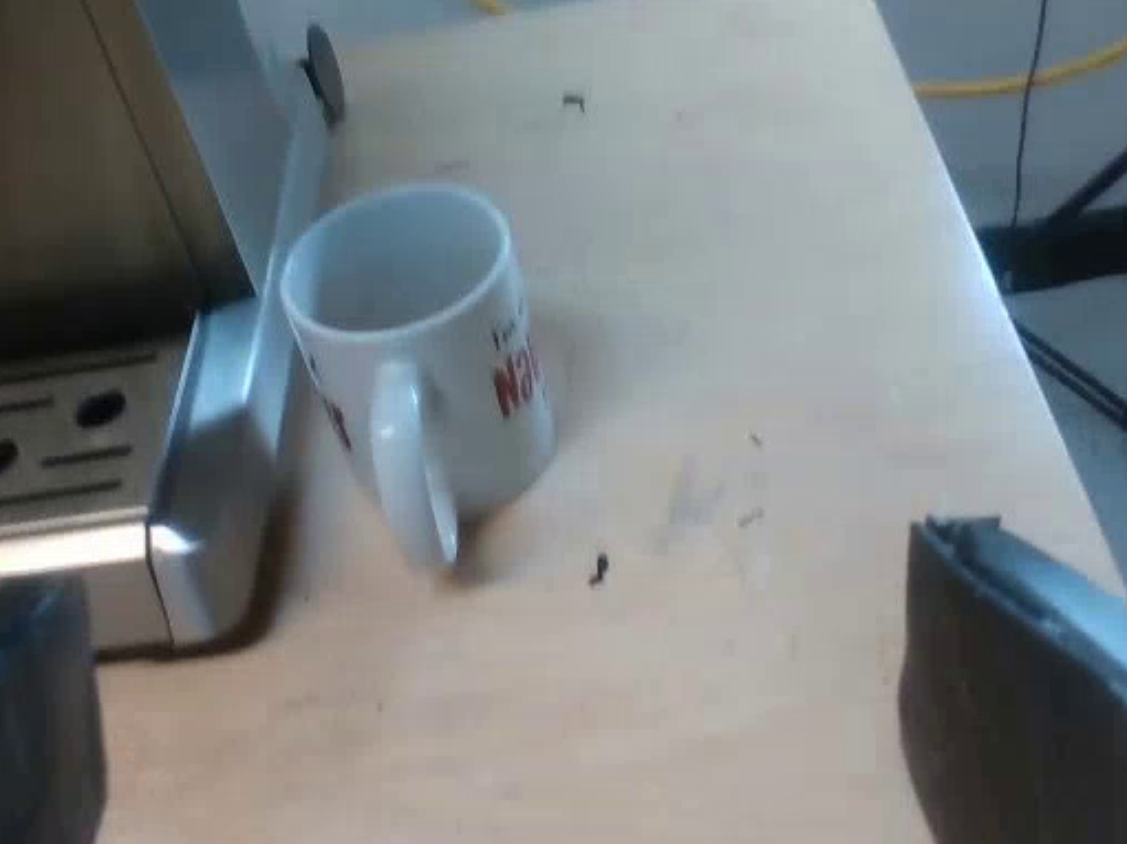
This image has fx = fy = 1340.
1. Is the white mug at pixel (x=400, y=287) small enough across to fit a 0.04 m opening?
[1] No
[2] Yes
1
2. Roughly how far is the white mug at pixel (x=400, y=287) from the drip tray at pixel (x=14, y=448) in the actual scene?
[1] 0.228 m
[2] 0.152 m
[3] 0.344 m
2
3. Give an estimate of the overall length of the white mug at pixel (x=400, y=287).
[1] 0.123 m
[2] 0.240 m
1
